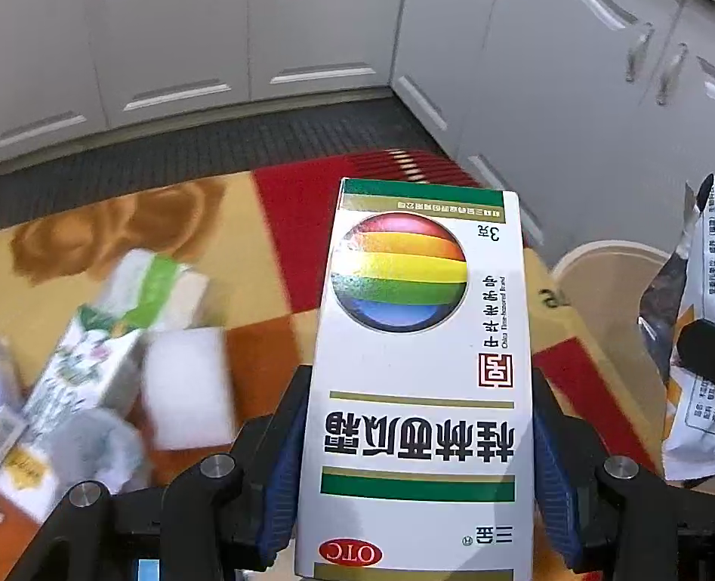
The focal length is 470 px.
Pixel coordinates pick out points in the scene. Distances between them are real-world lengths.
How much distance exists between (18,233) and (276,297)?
0.818ft

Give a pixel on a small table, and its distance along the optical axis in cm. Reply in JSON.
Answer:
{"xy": [244, 243], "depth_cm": 33.0}

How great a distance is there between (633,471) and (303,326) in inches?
9.23

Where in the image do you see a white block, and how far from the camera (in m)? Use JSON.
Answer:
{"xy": [186, 387], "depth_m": 0.211}

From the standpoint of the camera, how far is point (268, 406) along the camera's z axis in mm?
253

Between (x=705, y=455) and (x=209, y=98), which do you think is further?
(x=209, y=98)

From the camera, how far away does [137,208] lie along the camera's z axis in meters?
0.35

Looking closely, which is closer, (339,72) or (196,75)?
(196,75)

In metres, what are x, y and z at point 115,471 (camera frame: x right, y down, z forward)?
(-0.116, 0.085, 0.186)

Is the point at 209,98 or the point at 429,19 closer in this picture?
the point at 429,19

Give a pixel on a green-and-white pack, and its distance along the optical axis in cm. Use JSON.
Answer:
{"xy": [160, 288], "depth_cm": 26.5}

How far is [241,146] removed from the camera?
1276 millimetres

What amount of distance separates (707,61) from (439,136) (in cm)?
82.9

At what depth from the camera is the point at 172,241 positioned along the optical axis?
0.33 m

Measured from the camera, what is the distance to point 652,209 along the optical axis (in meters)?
0.63

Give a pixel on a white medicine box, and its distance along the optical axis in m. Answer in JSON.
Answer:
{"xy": [420, 378], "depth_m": 0.102}

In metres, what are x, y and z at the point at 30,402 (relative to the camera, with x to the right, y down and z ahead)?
(-0.176, 0.060, 0.198)

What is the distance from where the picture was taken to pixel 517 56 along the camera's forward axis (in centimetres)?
83.2

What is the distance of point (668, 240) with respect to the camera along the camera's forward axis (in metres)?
0.61

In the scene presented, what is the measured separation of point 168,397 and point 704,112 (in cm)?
70.0

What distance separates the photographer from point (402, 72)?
53.19 inches
